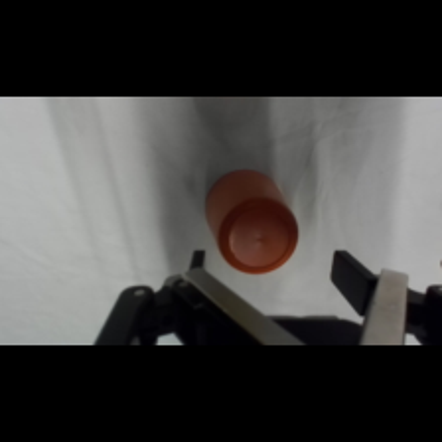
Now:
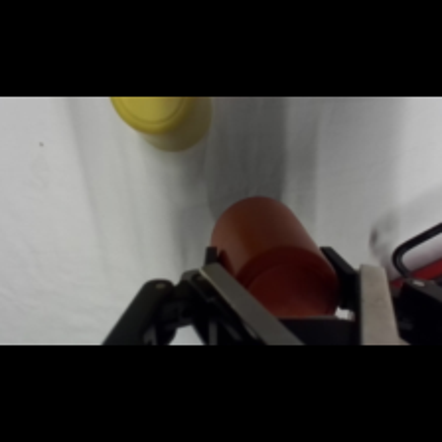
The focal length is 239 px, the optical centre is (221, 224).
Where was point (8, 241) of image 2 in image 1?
[41, 200]
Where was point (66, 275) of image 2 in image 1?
[107, 236]
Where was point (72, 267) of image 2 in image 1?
[113, 227]
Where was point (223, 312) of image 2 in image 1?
on the gripper
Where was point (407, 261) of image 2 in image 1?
out of view
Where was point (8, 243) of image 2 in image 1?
[42, 202]
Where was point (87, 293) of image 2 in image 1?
[131, 255]
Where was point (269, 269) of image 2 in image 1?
moved
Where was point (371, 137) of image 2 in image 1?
out of view
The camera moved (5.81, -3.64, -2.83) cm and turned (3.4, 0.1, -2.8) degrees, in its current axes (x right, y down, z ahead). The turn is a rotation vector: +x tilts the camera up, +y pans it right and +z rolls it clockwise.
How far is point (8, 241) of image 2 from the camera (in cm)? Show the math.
Match in image 1: (41, 200)
Lens distortion: small
Corrected for the turn = (41, 200) rotated by (-3.4, -0.1, 2.8) degrees = (42, 206)
Shift in y = 206 - 241 = -35 px
Pixels from centre = 206 - 224 = -18 px
Depth = (focal length * move down - pixels from centre * move ahead) / shift = (239 * (-3.64) - (-18) * (-2.83)) / (-35) = (-869.96 - 50.94) / (-35) = -920.9 / (-35) = 26.3 cm
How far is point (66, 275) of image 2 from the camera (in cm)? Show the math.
Match in image 1: (107, 236)
Lens distortion: small
Corrected for the turn = (107, 236) rotated by (-3.4, -0.1, 2.8) degrees = (105, 245)
Shift in x = 105 - 66 = 39 px
Pixels from centre = 105 - 221 = -116 px
Depth = (focal length * move right - pixels from centre * move ahead) / shift = (239 * 5.81 - (-116) * (-2.83)) / 39 = (1388.59 - 328.28) / 39 = 1060.31 / 39 = 27.2 cm
